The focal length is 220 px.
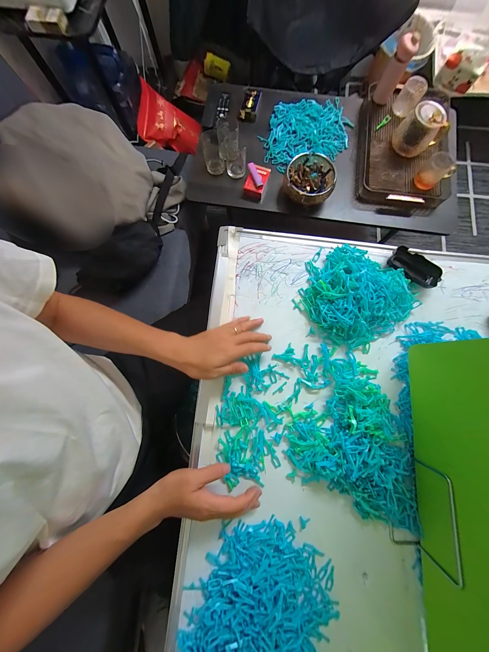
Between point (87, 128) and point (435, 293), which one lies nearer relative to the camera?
point (435, 293)

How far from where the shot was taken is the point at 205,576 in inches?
14.53

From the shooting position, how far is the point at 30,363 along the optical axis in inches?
10.46

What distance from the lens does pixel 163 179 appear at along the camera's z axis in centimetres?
68.7

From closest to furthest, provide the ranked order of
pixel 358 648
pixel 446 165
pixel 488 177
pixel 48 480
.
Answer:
pixel 48 480 → pixel 358 648 → pixel 446 165 → pixel 488 177

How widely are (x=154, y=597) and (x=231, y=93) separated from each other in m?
1.739

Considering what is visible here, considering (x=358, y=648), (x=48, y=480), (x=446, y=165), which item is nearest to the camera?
(x=48, y=480)

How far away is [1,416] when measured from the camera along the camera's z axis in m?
0.221

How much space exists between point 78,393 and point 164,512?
218 mm

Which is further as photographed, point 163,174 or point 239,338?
point 163,174

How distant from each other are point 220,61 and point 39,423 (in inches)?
68.25

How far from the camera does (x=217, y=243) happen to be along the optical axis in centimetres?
47.7

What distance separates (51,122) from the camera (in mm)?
569

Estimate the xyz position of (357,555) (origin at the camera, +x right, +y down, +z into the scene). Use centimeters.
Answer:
(20.5, 41.6, 39.3)

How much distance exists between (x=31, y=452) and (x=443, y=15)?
1.970 metres

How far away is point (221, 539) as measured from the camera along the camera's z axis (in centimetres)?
38.0

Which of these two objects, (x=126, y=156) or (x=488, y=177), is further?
(x=488, y=177)

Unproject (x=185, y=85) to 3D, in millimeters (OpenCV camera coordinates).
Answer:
(-314, -1285, 1162)

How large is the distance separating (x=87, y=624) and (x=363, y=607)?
96.4 cm

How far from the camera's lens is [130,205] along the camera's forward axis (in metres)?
0.632

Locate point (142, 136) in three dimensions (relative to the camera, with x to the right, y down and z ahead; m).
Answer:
(-0.454, -0.844, 0.968)

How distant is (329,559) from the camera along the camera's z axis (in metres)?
0.382

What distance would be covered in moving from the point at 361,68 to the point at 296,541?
1856 mm
